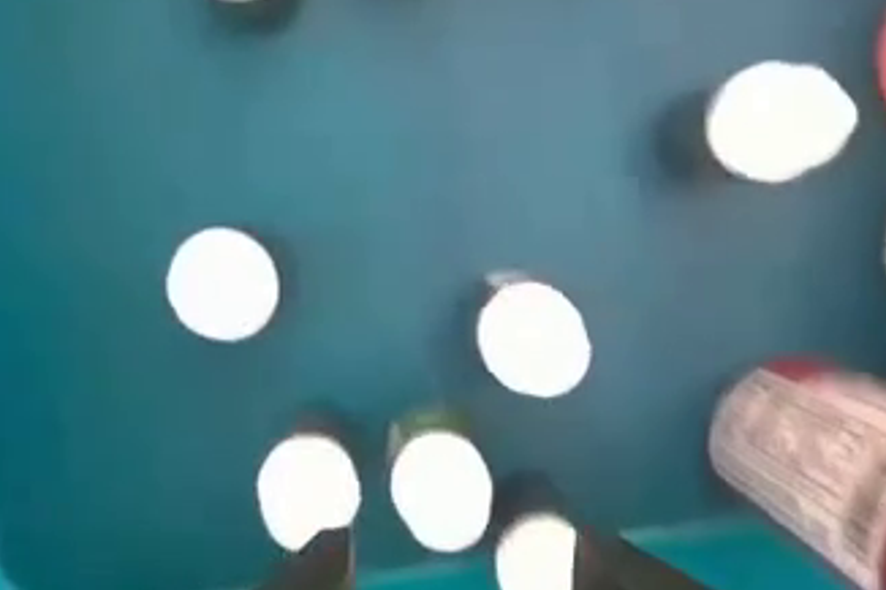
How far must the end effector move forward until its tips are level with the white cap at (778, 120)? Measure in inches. Something like 2.0 in.
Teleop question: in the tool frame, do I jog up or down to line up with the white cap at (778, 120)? Move up.
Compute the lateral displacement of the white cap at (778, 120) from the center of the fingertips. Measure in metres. Best guess: 0.053 m right.
